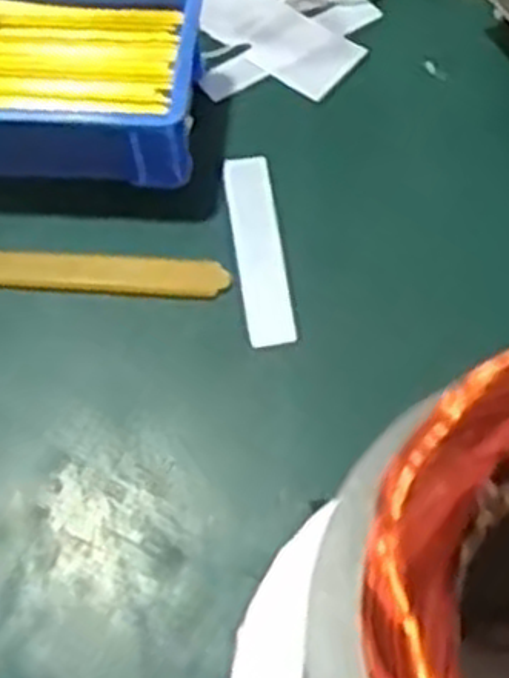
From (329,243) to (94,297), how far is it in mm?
117

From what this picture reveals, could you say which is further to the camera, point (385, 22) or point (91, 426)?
point (385, 22)

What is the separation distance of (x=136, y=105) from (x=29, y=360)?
133mm

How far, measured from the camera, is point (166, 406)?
48.2cm

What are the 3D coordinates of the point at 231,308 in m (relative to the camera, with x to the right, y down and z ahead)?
(-0.011, -0.015, 0.503)

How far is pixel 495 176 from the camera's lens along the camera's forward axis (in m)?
0.540

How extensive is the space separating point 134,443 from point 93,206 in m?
0.138

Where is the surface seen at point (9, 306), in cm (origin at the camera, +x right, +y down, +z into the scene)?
(-11.6, -1.6, 50.5)

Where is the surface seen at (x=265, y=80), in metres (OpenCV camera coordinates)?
(0.006, -0.141, 0.576)

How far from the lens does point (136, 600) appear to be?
43.6 cm

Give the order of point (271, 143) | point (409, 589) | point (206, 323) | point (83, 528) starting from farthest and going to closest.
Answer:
point (271, 143), point (206, 323), point (83, 528), point (409, 589)

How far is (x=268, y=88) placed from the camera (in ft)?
1.882

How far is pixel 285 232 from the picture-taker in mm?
522

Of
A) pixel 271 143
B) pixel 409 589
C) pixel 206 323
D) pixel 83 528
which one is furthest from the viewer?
pixel 271 143

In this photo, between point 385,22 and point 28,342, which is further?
point 385,22

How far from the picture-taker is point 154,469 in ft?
1.537

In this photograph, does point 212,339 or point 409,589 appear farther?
point 212,339

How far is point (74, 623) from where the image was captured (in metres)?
0.430

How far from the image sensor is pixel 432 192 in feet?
1.754

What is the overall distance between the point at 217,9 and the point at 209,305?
0.622ft

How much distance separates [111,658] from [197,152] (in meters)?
0.259

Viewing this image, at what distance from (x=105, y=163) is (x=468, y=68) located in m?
0.204

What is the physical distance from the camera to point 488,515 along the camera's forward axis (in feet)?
0.907
